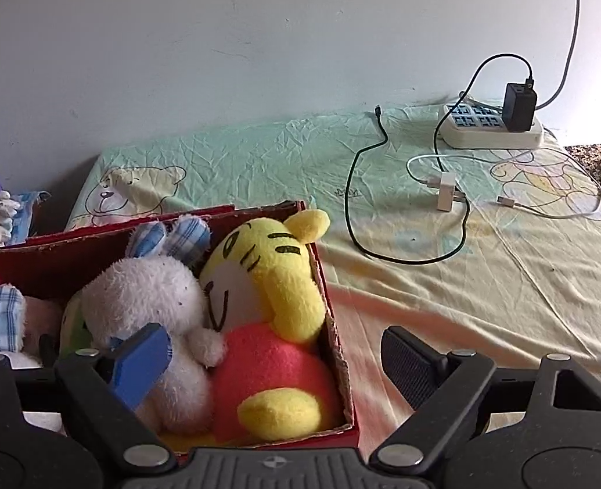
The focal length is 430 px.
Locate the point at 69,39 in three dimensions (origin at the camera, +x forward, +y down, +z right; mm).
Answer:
(559, -321, -362)

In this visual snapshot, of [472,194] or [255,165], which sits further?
[255,165]

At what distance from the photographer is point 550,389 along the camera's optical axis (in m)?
0.073

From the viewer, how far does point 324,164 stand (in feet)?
2.014

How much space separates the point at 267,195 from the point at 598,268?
0.432 metres

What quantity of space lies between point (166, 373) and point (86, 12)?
57.5 centimetres

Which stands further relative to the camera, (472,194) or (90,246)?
(472,194)

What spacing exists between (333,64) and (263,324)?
0.537 metres

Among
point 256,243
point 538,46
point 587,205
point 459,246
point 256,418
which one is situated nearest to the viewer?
point 256,418

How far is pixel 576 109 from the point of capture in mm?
787

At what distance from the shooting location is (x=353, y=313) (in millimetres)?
420

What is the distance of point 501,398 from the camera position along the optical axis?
0.086 meters

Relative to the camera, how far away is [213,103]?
0.682 meters

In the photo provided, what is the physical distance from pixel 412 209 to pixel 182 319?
356 millimetres

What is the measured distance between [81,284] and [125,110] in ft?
1.361

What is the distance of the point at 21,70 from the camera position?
569 millimetres

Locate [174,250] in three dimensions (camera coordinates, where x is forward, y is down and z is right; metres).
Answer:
(0.314, 0.005, -0.093)

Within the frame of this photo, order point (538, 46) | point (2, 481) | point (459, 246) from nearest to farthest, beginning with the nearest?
point (2, 481) < point (459, 246) < point (538, 46)

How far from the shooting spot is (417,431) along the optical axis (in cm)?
6.5

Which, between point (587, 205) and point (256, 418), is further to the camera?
point (587, 205)

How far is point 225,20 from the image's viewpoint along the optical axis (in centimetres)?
59.2

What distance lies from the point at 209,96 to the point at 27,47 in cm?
32.6

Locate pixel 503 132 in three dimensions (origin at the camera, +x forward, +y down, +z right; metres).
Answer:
(0.595, -0.167, 0.312)
